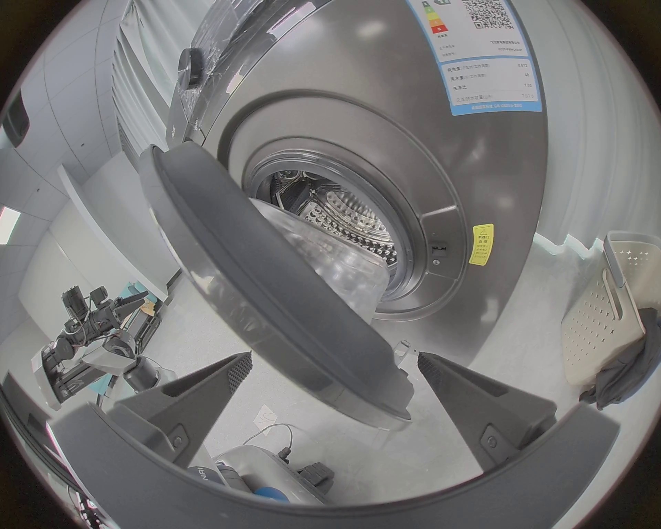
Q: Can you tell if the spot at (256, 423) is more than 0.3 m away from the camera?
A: Yes.
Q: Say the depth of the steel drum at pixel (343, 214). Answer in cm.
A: I'd estimate 61.4 cm.
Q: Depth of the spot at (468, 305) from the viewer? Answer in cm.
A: Around 21.1 cm.
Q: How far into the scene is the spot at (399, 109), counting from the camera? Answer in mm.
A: It's about 98 mm away.
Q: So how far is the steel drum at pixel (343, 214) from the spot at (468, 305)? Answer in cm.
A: Roughly 48.9 cm.
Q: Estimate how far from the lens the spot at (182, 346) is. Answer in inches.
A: It's about 44.9 in away.
